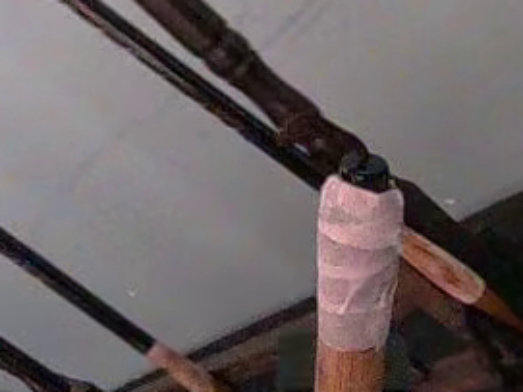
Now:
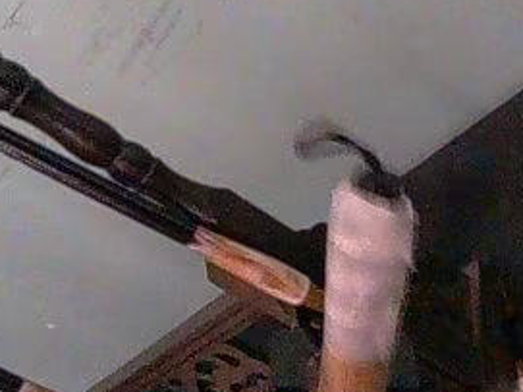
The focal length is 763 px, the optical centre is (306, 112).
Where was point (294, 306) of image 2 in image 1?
[464, 304]
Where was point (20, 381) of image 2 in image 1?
[152, 341]
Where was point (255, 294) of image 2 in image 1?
[425, 287]
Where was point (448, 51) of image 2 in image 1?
out of view
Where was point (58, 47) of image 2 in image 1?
hidden
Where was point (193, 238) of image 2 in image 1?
hidden
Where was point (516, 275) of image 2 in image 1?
out of view
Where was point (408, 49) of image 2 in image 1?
out of view
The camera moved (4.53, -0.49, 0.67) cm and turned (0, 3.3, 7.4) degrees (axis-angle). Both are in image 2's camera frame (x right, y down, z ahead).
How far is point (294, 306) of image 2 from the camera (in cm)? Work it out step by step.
Match in image 1: (464, 304)
Lens distortion: small
Corrected for the turn = (464, 304) rotated by (0, -3.3, -7.4) degrees = (442, 283)
Disparity in x = 442 − 294 = 148 px
Pixels from centre = 442 − 306 = 136 px
Depth = (focal length × move right − pixels from centre × move ahead) ÷ disparity = (763 × 4.53 − 136 × 0.67) ÷ 148 = (3456.39 − 91.12) ÷ 148 = 3365.27 ÷ 148 = 22.7 cm
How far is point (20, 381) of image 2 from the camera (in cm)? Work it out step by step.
Match in image 1: (152, 341)
Lens distortion: small
Corrected for the turn = (152, 341) rotated by (0, -3.3, -7.4) degrees = (137, 365)
Disparity in x = 137 − 20 = 117 px
Pixels from centre = 137 − 306 = -169 px
Depth = (focal length × move right − pixels from centre × move ahead) ÷ disparity = (763 × 4.53 − (-169) × 0.67) ÷ 117 = (3456.39 − (-113.23)) ÷ 117 = 3569.62 ÷ 117 = 30.5 cm
